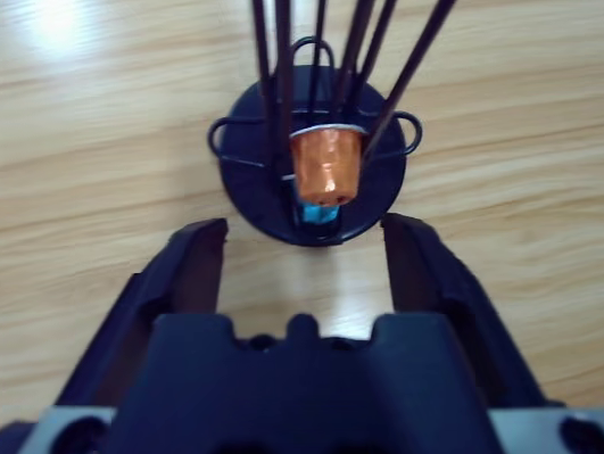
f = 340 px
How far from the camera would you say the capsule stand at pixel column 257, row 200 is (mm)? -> 191
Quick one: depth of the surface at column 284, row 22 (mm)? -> 105
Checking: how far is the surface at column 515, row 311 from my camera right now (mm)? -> 193
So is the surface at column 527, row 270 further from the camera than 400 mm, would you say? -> No.
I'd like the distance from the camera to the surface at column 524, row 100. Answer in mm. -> 220
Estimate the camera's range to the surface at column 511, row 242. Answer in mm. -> 201
